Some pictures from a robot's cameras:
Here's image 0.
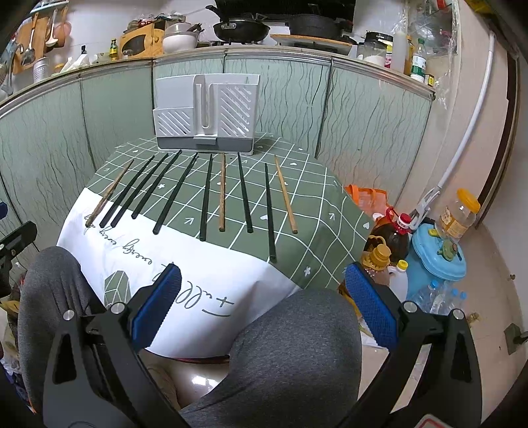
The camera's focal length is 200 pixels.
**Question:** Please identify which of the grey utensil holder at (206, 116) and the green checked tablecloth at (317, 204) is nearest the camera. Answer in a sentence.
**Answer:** Pretty sure it's the green checked tablecloth.

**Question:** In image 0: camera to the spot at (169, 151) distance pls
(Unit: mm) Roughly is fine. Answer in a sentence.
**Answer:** I'd estimate 435 millimeters.

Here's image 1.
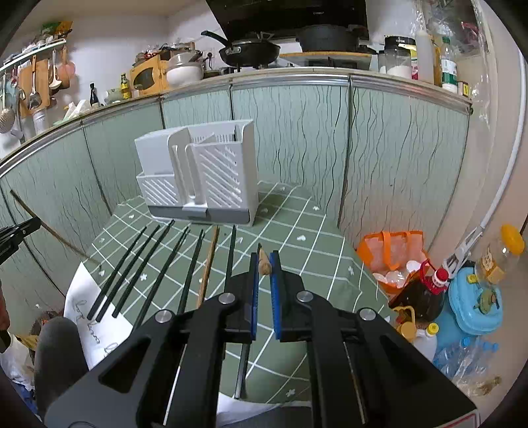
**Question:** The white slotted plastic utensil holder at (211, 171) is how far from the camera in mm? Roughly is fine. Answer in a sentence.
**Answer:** I'd estimate 322 millimeters.

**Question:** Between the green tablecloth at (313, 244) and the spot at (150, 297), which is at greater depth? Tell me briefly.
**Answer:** Farther: the green tablecloth at (313, 244)

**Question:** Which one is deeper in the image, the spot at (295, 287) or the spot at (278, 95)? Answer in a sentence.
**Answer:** It would be the spot at (278, 95).

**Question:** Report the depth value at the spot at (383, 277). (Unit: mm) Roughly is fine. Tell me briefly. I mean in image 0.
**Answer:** Approximately 424 millimeters.

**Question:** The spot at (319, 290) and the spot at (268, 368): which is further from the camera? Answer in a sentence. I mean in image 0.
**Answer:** The spot at (319, 290) is more distant.

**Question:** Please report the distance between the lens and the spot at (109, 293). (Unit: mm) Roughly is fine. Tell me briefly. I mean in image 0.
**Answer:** Approximately 174 millimeters.

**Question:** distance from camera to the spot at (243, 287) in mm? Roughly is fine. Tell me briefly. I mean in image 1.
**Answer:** Around 90 millimeters.

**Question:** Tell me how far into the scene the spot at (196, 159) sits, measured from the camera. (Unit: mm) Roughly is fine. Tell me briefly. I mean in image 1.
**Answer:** 314 millimeters, roughly.

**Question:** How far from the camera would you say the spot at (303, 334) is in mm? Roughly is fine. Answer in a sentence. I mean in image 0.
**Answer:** I'd say 173 millimeters.

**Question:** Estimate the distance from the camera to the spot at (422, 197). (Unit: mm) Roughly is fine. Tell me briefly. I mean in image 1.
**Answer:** Around 547 millimeters.

